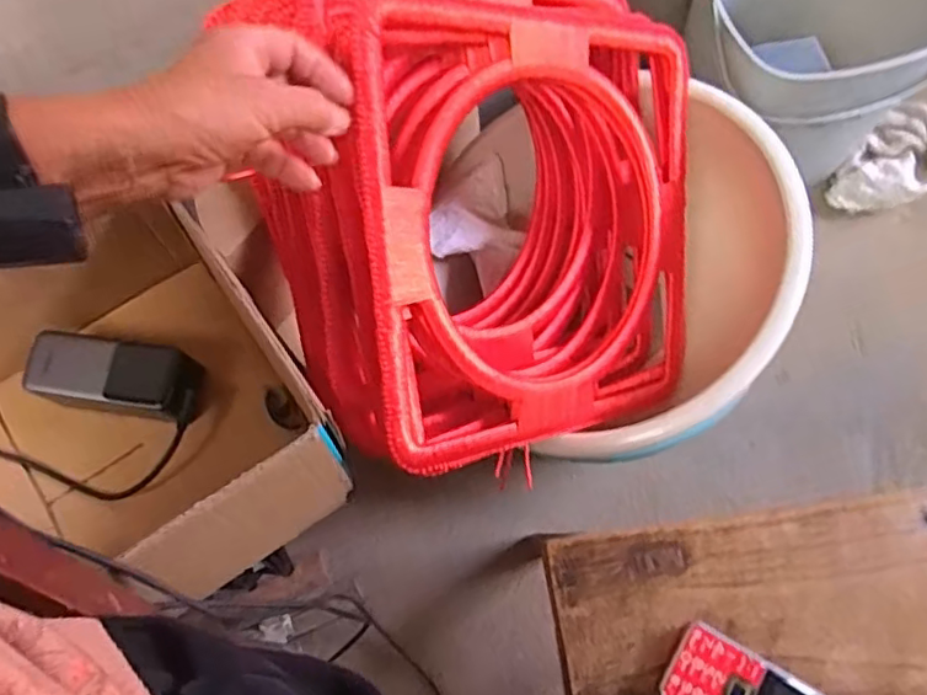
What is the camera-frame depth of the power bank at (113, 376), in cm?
60.0
